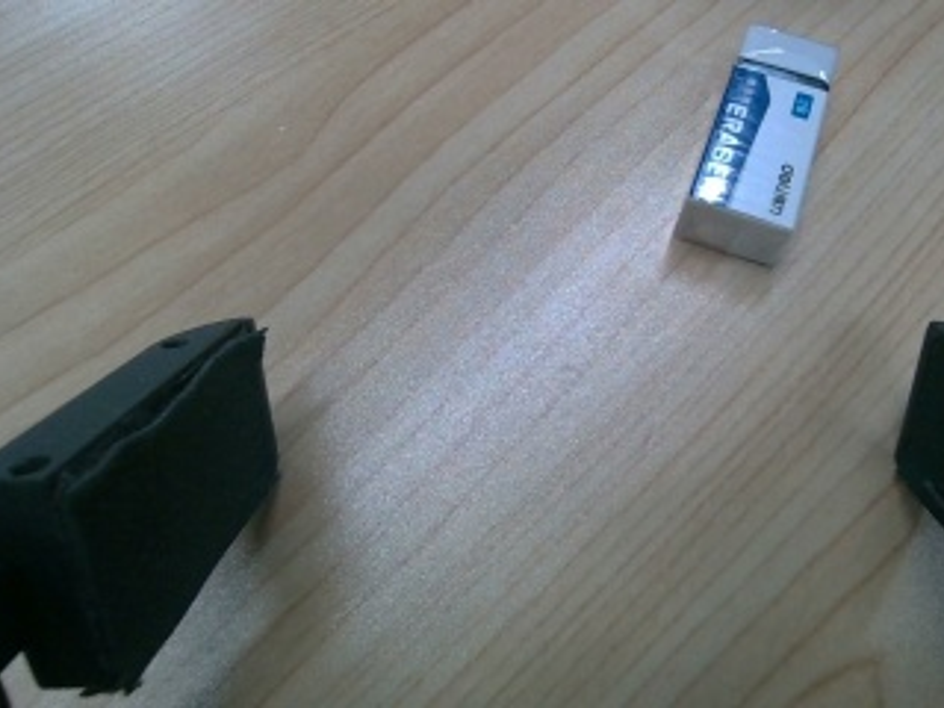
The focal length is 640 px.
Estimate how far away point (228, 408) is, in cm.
7.4
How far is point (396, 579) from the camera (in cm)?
8.9
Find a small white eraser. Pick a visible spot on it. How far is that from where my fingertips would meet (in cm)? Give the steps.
Where the fingertips would meet: at (603, 365), depth ≈ 11.2 cm
Small white eraser: at (741, 205), depth ≈ 10.0 cm
Forward = object depth - fingertip depth = 10.0 - 11.2 = -1.2 cm
Right of the fingertips ≈ 2.1 cm
Down from the fingertips ≈ -2.5 cm
Straight-line distance = √(forward² + right² + down²) = √((-1.2)² + 2.1² + (-2.5)²) = 3.5 cm
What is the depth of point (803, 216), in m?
0.114
